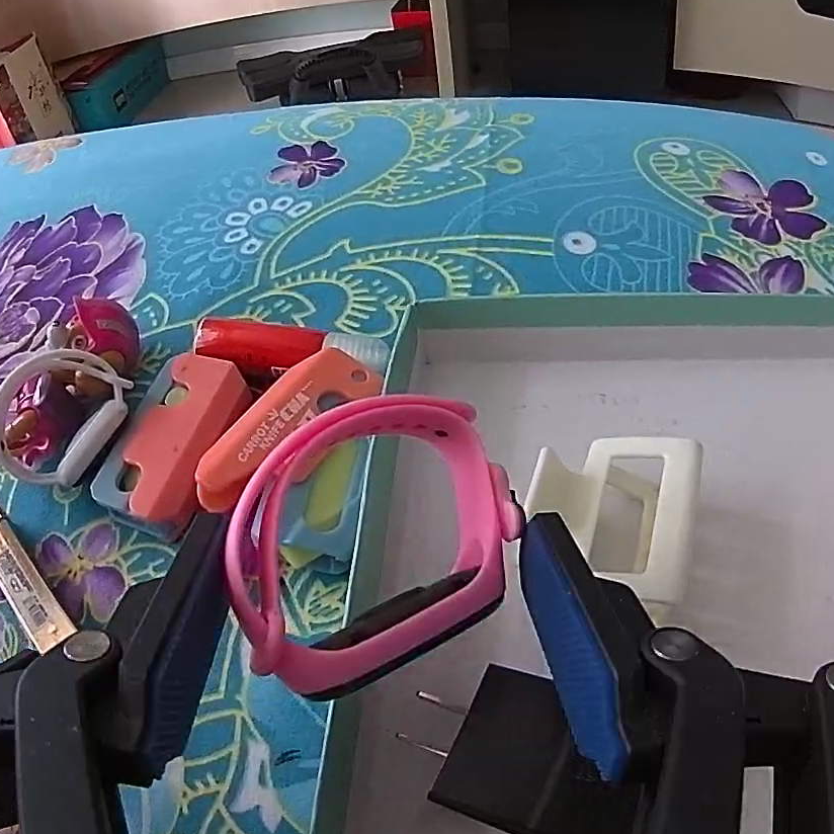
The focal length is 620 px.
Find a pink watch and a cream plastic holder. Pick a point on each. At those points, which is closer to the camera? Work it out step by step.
Pink watch: at (417, 618), depth ≈ 10.9 cm
Cream plastic holder: at (659, 578), depth ≈ 13.5 cm
Compare the depths: 10.9 < 13.5
Answer: pink watch
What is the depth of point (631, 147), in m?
0.30
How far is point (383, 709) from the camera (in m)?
0.15
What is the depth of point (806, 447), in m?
0.18
